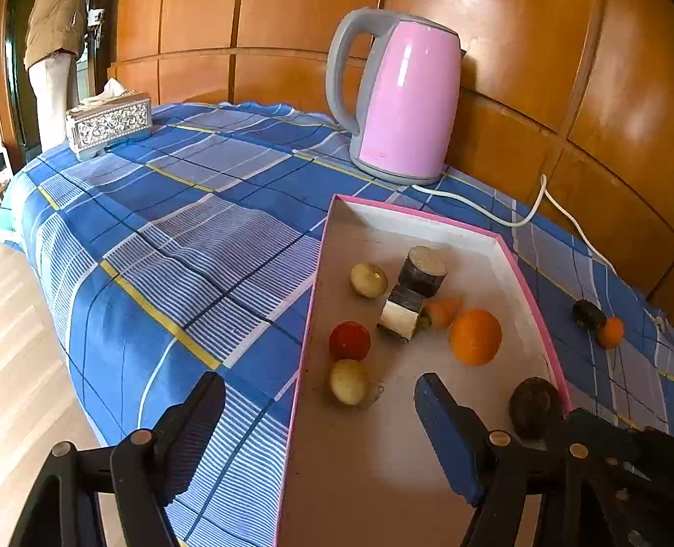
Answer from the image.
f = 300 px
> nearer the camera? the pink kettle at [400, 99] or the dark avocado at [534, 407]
the dark avocado
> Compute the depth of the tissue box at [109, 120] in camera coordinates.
15 in
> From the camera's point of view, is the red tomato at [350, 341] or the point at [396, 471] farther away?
the red tomato at [350, 341]
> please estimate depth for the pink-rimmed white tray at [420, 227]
12 in
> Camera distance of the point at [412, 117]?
14 in
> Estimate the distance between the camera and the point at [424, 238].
12 in
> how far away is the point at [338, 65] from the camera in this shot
12 in
